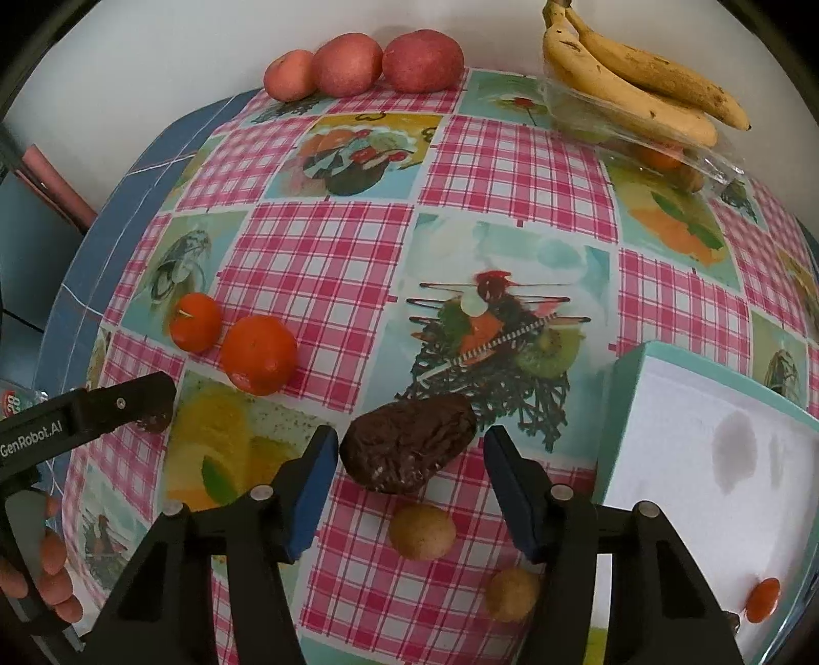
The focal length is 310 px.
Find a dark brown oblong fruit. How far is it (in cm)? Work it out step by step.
Location: (399, 444)
Edges: (346, 471), (475, 416)
Span in pixels = sqrt((475 - 346)**2 + (471 - 416)**2) = 140 px
Real span ~ 5.5 cm
Distance = focal length * real span / span in pixels = 310 * 5.5 / 140 = 12.2 cm
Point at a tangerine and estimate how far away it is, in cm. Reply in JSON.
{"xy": [257, 358], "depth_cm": 13.1}
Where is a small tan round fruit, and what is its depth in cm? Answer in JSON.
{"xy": [422, 532], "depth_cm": 10.6}
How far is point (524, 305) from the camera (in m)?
0.149
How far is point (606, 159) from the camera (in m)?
0.173
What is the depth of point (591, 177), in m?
0.166
